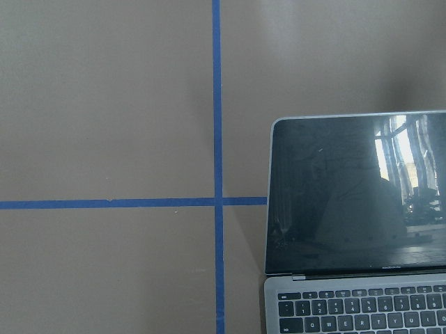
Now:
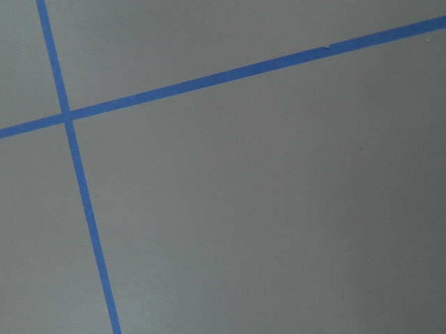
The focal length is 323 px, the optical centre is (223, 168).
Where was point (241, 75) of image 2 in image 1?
[45, 206]
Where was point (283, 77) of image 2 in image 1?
[75, 215]
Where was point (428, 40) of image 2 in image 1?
[176, 211]
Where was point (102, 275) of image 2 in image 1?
out of view
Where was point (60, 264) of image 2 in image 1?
out of view
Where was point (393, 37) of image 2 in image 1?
[154, 205]
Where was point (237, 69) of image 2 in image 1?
[43, 201]
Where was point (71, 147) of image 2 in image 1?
out of view
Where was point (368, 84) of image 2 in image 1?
[133, 234]
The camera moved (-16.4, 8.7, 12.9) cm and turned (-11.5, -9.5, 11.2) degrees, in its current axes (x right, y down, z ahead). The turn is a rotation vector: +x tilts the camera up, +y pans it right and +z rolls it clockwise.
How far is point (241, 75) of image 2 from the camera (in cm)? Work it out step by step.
Match in image 1: (45, 206)
Lens distortion: small
Without the rotation = (45, 206) rotated by (11.5, 9.5, -11.2) degrees = (115, 167)
Parallax in x = 115 - 241 = -126 px
Pixels from centre = 115 - 223 = -108 px
Depth = (focal length * move right - pixels from centre * move ahead) / parallax = (323 * (-16.4) - (-108) * 12.9) / (-126) = (-5297.2 - (-1393.2)) / (-126) = -3904 / (-126) = 31.0 cm
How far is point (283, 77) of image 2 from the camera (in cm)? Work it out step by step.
Match in image 1: (75, 215)
Lens distortion: small
Without the rotation = (75, 215) rotated by (11.5, 9.5, -11.2) degrees = (142, 170)
Parallax in x = 142 - 283 = -141 px
Pixels from centre = 142 - 223 = -81 px
Depth = (focal length * move right - pixels from centre * move ahead) / parallax = (323 * (-16.4) - (-81) * 12.9) / (-141) = (-5297.2 - (-1044.9)) / (-141) = -4252.3 / (-141) = 30.2 cm
